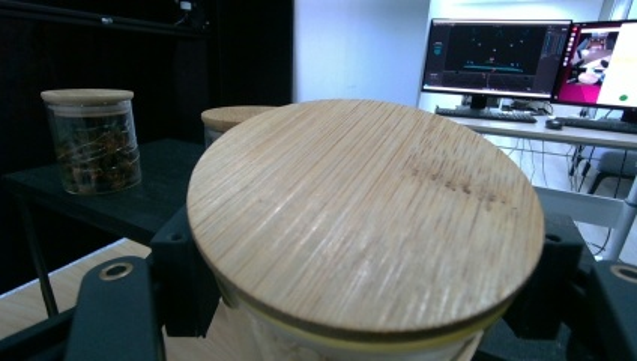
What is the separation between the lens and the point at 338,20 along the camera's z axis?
171.5cm

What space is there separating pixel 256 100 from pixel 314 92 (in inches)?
16.02

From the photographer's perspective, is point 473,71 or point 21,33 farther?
point 473,71

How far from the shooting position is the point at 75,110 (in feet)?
0.870

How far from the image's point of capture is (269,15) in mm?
1480

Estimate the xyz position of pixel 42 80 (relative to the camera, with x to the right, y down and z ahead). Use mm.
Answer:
(-876, -317, 1034)

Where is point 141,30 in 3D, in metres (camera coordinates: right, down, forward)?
(-0.632, -0.536, 1.167)

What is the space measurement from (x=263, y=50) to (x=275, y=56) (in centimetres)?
6.5

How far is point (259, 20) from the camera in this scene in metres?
1.496

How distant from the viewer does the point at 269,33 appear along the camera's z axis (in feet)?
4.933

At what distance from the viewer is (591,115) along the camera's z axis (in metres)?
1.481

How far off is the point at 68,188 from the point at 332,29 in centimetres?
168.8

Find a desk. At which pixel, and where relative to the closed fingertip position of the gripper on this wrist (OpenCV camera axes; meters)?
(573,131), offset (1.011, -0.199, 1.179)

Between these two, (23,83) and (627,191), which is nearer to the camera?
(23,83)

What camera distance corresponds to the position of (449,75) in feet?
5.426

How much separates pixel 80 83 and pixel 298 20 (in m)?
1.082

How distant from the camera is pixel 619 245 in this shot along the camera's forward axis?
1.474 m

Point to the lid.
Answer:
[367,203]

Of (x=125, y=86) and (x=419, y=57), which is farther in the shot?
(x=419, y=57)
